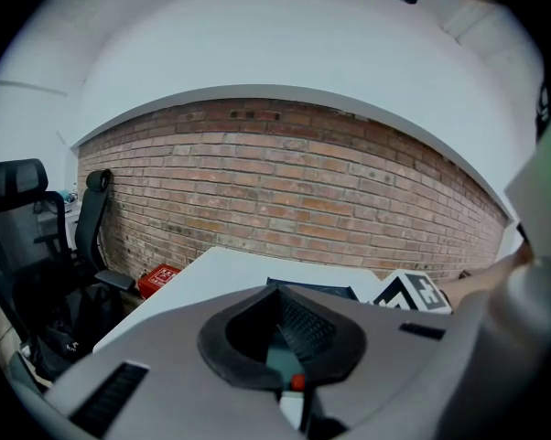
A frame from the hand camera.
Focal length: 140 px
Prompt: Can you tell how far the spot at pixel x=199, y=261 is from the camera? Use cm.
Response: 50.4 cm.

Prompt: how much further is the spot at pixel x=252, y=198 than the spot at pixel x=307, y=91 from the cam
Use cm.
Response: Approximately 21.9 cm.

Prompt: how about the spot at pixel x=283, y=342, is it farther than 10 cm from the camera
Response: yes

